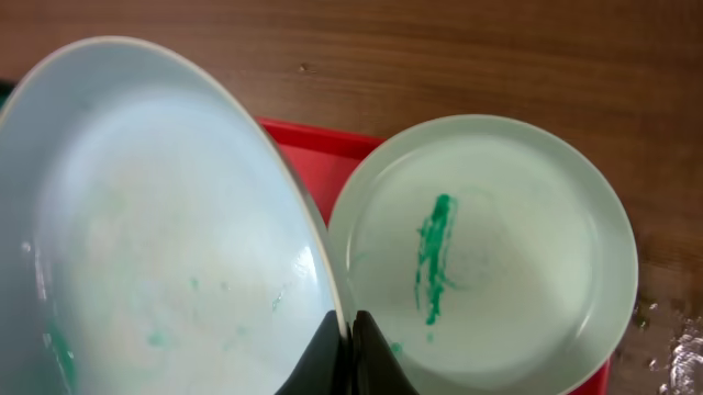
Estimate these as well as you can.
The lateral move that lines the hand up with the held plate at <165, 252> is 7.1 cm to the left.
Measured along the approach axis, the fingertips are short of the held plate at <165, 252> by 4.4 cm.
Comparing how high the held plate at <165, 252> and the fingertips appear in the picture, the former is higher.
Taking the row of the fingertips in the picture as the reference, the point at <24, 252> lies above it.
